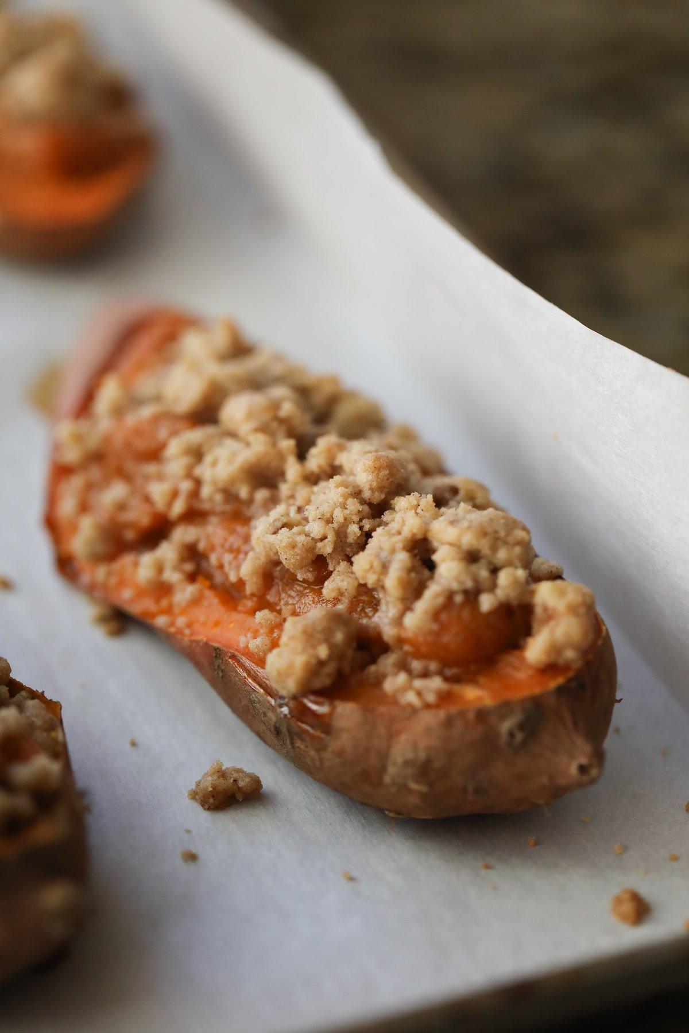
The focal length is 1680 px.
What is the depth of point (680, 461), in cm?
26.5
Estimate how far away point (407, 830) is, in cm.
26.5
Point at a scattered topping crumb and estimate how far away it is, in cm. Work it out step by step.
Position in the image: (224, 787)
Opposite edges: (187, 795), (260, 780)
Span in the image = sqrt((260 - 187)^2 + (795 - 780)^2) = 75 px
True span: about 1.2 cm
Depth = focal length * true span / span in the image = 1680 * 1.2 / 75 = 26.9 cm
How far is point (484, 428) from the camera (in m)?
0.344
